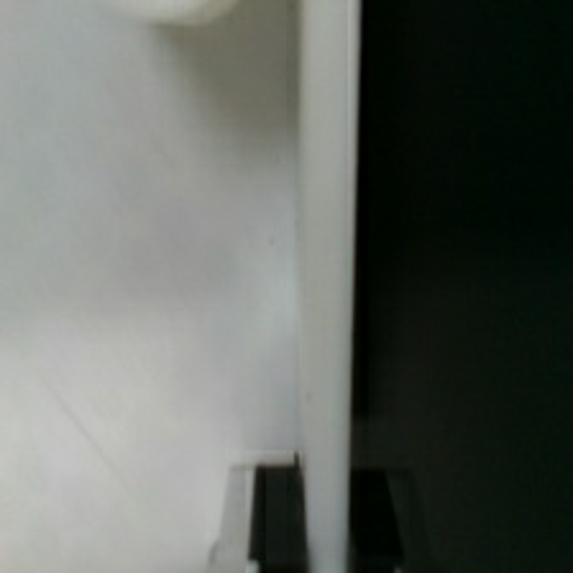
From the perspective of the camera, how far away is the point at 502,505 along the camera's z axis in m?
0.107

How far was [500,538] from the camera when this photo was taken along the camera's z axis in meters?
0.109

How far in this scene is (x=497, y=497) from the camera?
0.107 metres

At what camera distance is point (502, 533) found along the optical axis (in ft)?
0.356
